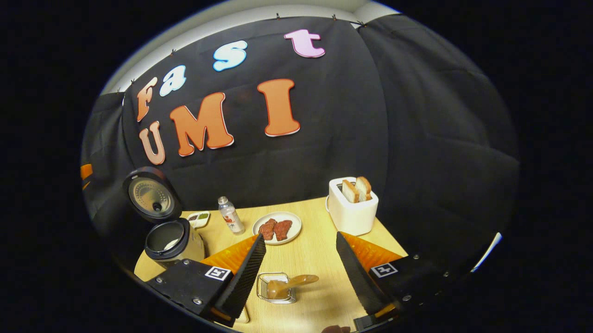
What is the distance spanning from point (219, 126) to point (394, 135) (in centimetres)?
89.6

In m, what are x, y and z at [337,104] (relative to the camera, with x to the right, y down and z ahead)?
(0.191, -0.366, 0.632)

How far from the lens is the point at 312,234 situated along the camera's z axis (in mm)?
491

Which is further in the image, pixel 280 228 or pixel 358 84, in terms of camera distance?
pixel 358 84

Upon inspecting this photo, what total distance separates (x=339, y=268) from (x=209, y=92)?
0.967 m

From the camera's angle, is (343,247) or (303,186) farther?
(303,186)

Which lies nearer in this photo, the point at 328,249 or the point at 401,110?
the point at 328,249

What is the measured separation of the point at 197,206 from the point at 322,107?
100.2 centimetres

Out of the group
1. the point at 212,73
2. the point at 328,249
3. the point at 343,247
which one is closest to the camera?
the point at 343,247

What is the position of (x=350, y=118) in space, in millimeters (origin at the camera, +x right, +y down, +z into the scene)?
(266, -297, 661)

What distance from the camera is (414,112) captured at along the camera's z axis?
0.476 m

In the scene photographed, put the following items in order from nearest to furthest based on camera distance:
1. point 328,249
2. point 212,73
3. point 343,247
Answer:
point 343,247 < point 328,249 < point 212,73

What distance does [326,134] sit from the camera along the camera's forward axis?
0.687 metres

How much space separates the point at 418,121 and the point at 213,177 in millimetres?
1092

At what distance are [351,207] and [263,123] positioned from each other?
54.6 cm

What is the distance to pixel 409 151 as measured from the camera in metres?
0.574

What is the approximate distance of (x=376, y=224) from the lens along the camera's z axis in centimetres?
45.4

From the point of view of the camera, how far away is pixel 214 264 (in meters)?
0.070

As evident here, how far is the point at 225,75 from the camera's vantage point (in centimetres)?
51.6

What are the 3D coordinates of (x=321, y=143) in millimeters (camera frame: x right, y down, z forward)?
(117, -149, 703)

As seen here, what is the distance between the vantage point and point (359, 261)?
7.8 cm

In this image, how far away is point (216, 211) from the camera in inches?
29.23

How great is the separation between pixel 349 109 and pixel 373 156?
0.319 meters
